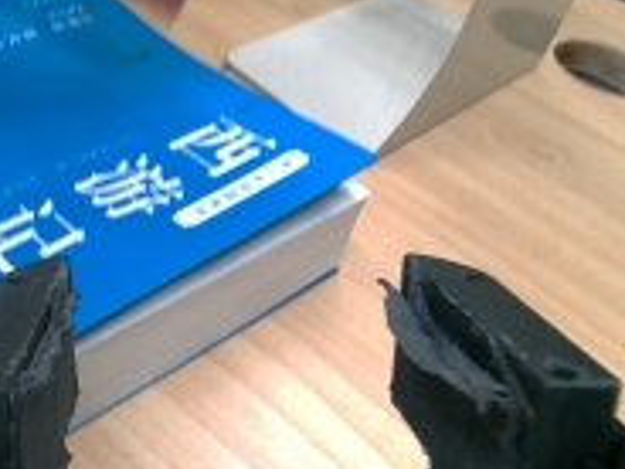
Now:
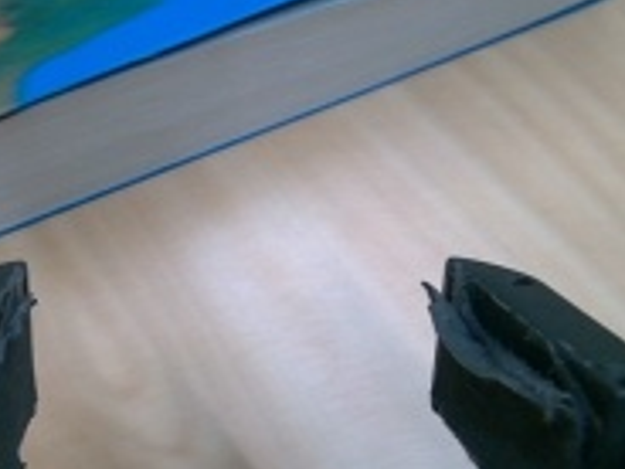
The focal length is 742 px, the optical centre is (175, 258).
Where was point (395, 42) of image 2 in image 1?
[134, 361]
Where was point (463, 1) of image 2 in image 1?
[186, 319]
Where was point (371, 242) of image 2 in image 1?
out of view
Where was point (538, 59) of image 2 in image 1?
[278, 340]
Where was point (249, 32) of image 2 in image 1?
out of view
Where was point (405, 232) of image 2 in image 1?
out of view
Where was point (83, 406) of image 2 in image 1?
out of view
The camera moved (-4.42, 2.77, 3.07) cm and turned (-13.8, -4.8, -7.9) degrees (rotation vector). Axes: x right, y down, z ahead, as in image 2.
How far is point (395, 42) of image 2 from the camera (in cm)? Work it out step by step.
Same point in image 1: (134, 361)
Lens distortion: small
Without the rotation = (134, 361) rotated by (13.8, 4.8, 7.9) degrees = (195, 180)
Disparity in x = 195 - 395 = -200 px
Pixels from centre = 195 - 175 = 20 px
Depth = (focal length * move right - pixels from centre * move ahead) / disparity = (742 * (-4.42) - 20 * 3.07) / (-200) = (-3279.64 - 61.4) / (-200) = -3341.04 / (-200) = 16.7 cm
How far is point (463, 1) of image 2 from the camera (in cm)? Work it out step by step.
Same point in image 1: (186, 319)
Lens distortion: small
Without the rotation = (186, 319) rotated by (13.8, 4.8, 7.9) degrees = (253, 145)
Disparity in x = 253 - 463 = -210 px
Pixels from centre = 253 - 175 = 78 px
Depth = (focal length * move right - pixels from centre * move ahead) / disparity = (742 * (-4.42) - 78 * 3.07) / (-210) = (-3279.64 - 239.46) / (-210) = -3519.1 / (-210) = 16.8 cm
